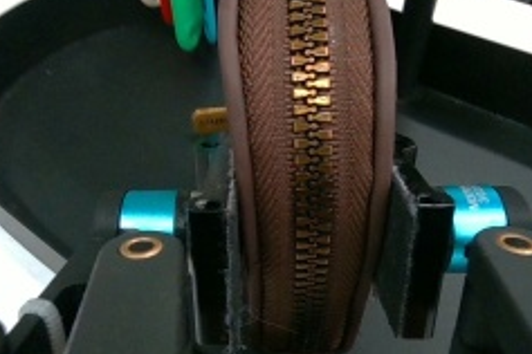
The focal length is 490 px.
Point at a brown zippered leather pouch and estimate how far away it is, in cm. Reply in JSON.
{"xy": [306, 48], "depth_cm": 7.8}
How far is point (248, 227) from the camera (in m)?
0.087
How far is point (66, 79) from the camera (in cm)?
21.9
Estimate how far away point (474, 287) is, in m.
0.074
